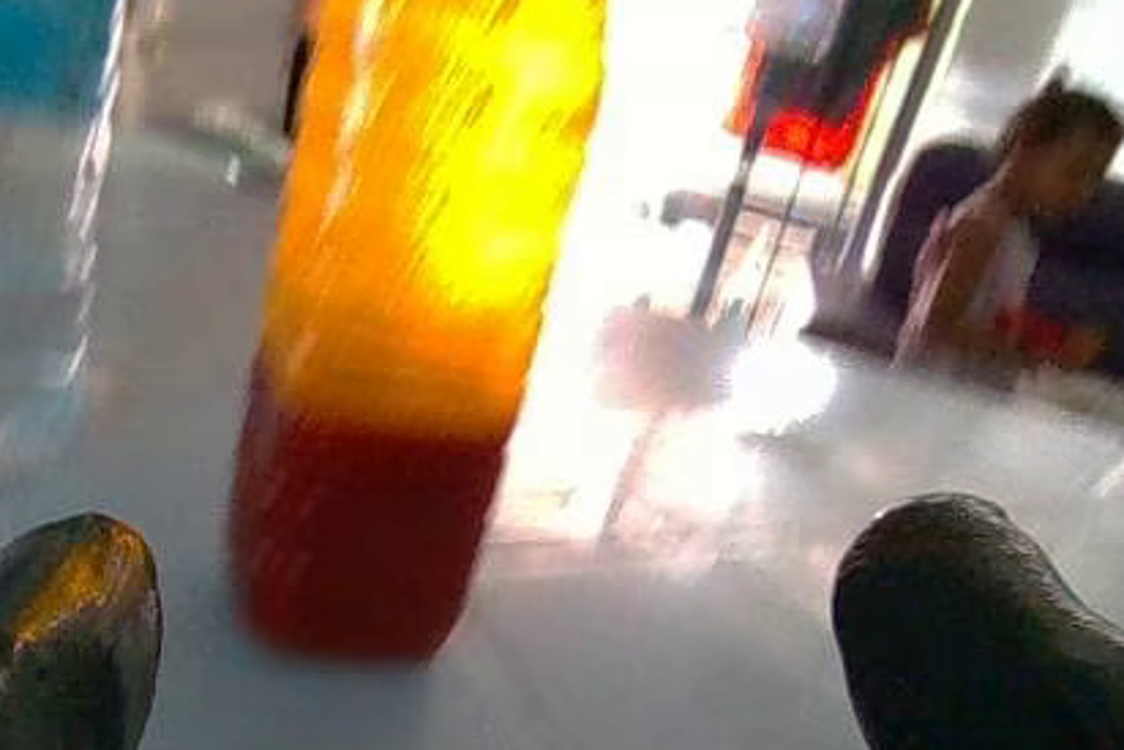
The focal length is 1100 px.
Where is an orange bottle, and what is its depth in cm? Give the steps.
Location: (424, 246)
Opposite edges: (275, 240), (550, 288)
Span in the image = √((550 - 275)² + (288 - 240)²) = 279 px
Physical span ≈ 5.6 cm
Distance = focal length × physical span / span in the image = 1100 × 5.6 / 279 = 22.1 cm
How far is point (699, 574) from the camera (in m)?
0.347
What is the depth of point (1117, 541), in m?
0.478
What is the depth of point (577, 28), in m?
0.193
